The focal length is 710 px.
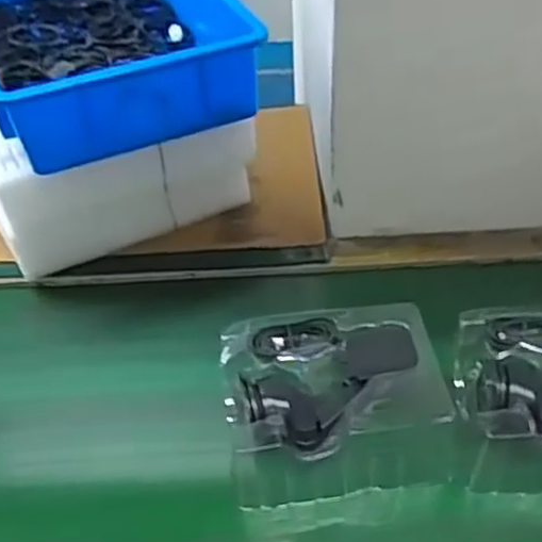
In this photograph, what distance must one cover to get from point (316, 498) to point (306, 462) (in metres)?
0.039

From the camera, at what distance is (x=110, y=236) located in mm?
857

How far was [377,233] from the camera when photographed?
0.888 m

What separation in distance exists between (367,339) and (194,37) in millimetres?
497

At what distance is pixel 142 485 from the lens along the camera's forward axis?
0.799m

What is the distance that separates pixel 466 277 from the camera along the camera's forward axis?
35.62 inches

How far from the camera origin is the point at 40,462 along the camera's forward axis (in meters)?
0.748

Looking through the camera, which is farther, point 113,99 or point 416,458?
point 113,99

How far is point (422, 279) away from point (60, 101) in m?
0.454

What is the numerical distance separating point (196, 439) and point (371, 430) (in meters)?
0.298

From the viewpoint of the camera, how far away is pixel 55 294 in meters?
0.844

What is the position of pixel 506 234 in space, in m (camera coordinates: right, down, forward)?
(0.286, -0.040, 0.856)

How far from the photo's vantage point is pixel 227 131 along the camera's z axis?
85.6 cm

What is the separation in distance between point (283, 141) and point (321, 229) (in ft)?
0.631

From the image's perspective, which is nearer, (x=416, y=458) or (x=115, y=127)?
(x=416, y=458)

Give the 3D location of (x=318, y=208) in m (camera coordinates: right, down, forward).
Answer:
(0.063, -0.072, 0.913)

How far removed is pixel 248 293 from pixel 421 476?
1.231ft

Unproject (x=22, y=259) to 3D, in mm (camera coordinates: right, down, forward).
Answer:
(-271, -5, 835)

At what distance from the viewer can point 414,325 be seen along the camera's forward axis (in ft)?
2.135

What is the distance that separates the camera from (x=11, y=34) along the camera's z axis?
957 mm
